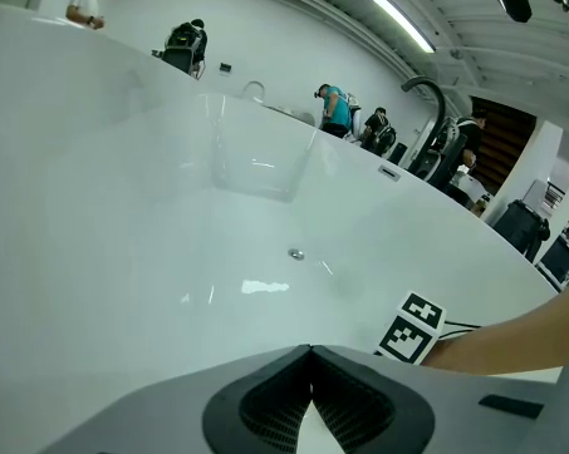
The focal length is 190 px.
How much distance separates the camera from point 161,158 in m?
0.815

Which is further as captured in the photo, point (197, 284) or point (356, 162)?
point (356, 162)

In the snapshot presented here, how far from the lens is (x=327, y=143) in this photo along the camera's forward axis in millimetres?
1024

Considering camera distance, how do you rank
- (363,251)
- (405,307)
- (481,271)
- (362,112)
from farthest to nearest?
(362,112)
(363,251)
(481,271)
(405,307)

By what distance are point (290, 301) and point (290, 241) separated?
322 millimetres

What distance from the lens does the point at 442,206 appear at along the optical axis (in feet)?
1.399

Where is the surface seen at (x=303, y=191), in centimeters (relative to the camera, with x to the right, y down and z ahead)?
(10.7, -21.0, 111.0)

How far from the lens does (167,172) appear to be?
81.6 centimetres

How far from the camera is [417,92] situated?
10.767 feet

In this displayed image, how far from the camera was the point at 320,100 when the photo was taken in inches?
125.74

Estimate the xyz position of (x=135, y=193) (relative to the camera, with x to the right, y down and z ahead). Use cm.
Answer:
(-64.5, -16.1, 73.7)

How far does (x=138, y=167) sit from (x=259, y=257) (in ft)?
2.366

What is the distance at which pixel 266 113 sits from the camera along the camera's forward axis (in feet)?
3.381

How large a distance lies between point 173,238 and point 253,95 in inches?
115.96

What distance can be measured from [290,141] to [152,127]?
724mm

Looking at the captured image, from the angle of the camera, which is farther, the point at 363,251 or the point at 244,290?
the point at 363,251

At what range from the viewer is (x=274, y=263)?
654 mm

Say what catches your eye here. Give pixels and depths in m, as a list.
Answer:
- chrome faucet (441, 107): 0.448 m
